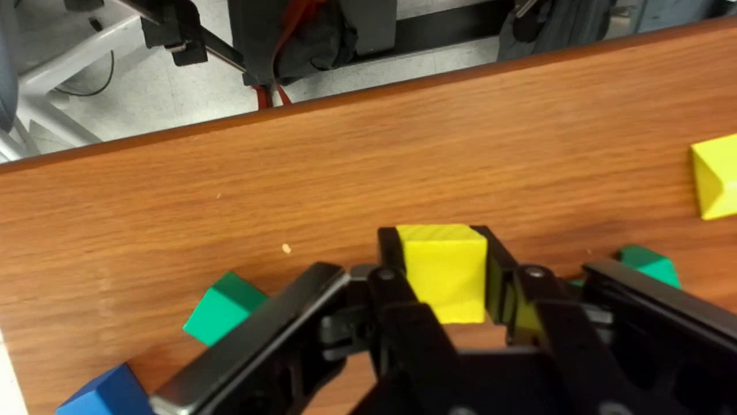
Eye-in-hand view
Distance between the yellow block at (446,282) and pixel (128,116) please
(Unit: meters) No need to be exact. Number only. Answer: 1.05
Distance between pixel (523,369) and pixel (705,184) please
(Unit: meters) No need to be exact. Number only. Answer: 0.20
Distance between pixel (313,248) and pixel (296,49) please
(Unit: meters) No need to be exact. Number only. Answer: 0.59
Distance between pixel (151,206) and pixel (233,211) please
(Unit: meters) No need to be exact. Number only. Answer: 0.05
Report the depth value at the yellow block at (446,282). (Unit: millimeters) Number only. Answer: 148
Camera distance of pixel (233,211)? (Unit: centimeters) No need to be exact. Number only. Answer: 24
